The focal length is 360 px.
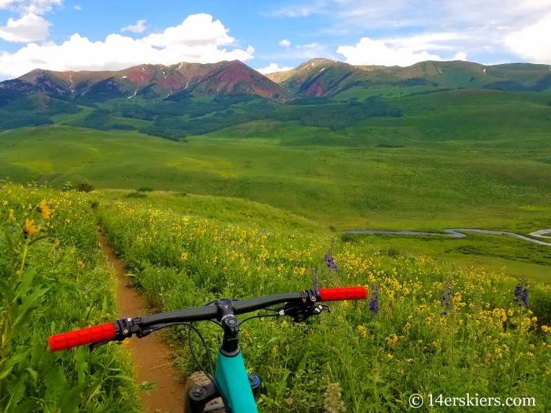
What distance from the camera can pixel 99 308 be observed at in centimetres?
489

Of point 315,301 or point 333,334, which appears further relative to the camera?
point 333,334

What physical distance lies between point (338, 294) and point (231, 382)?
0.81m

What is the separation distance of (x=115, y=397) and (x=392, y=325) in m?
3.75

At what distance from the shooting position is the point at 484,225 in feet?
226

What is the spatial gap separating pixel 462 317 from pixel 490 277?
37.4ft

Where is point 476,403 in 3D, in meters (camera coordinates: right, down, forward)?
(1.73, 1.69, 3.08)

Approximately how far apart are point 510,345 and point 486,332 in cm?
34

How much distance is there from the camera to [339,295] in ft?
7.39

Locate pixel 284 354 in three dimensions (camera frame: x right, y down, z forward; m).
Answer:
(0.11, 1.81, 4.39)

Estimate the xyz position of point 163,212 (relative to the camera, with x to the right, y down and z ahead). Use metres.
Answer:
(-4.64, 0.24, 14.87)

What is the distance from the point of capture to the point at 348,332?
4.55 metres

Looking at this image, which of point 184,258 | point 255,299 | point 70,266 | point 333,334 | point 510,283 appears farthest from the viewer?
point 510,283

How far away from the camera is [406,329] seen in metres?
5.00

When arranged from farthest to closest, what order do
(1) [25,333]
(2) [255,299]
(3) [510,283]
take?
(3) [510,283] → (1) [25,333] → (2) [255,299]

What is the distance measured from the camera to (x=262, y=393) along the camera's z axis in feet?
12.9

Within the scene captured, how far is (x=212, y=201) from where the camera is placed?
39.1 meters

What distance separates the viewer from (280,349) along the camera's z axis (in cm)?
445

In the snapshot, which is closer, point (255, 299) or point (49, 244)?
point (255, 299)

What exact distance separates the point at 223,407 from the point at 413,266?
13066 millimetres

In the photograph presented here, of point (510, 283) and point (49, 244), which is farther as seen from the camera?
point (510, 283)

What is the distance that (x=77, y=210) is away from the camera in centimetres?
990

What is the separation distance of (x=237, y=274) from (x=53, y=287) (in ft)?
9.81
